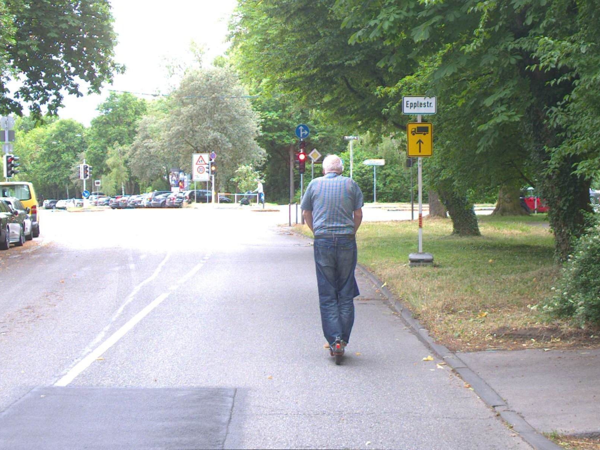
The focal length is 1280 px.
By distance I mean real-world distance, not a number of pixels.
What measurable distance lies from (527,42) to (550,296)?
3725 mm

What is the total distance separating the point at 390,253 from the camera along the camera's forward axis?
94.1 feet

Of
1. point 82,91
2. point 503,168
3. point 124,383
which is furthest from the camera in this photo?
point 82,91

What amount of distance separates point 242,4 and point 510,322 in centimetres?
3291

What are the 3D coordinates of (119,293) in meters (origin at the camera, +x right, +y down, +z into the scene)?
(-2.72, 1.02, 19.24)

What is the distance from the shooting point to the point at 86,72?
32.7 meters

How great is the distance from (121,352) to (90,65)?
1017 inches

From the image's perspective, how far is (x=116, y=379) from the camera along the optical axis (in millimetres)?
10706

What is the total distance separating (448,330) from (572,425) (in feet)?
17.3

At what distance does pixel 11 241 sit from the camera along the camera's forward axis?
34.2 m

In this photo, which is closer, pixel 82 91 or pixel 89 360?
pixel 89 360

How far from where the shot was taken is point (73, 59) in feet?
121

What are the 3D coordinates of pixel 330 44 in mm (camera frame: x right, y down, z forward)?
(814, -4836, 34554)

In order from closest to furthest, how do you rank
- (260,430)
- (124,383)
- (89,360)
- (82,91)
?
(260,430)
(124,383)
(89,360)
(82,91)

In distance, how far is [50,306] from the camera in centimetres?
1734

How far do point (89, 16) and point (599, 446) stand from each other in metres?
25.8

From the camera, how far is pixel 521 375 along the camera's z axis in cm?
1094

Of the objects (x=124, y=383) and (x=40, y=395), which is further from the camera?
(x=124, y=383)

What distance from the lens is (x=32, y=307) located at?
1721 cm

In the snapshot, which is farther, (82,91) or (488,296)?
(82,91)

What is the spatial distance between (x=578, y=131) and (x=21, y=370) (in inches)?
307

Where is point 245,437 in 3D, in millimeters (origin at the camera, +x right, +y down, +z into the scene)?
(-354, 1360, 8285)

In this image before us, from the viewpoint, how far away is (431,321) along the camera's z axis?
14.8 meters
